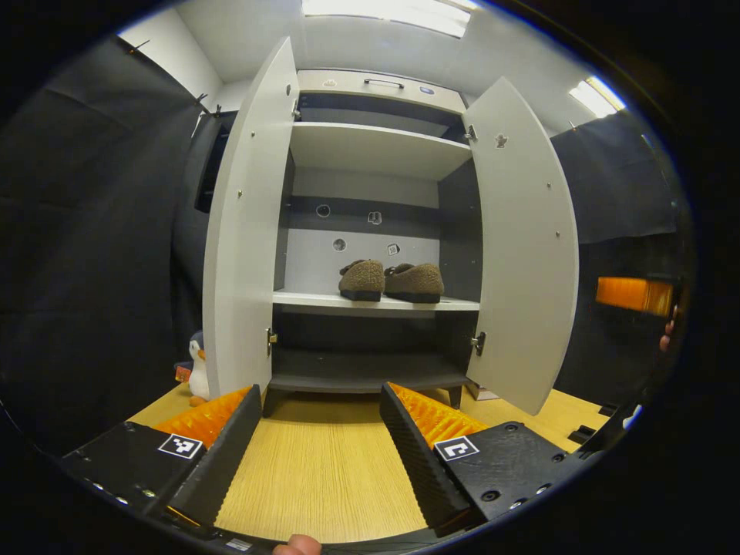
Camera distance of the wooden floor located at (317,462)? 32.6 cm.
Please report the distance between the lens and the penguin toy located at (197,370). Its depth is about 45.6 cm.
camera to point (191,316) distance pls Its depth is about 72.8 cm.
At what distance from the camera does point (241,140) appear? Roughly 19.6 cm from the viewpoint.
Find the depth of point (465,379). 49.9 cm.
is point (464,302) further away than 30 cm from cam Yep.
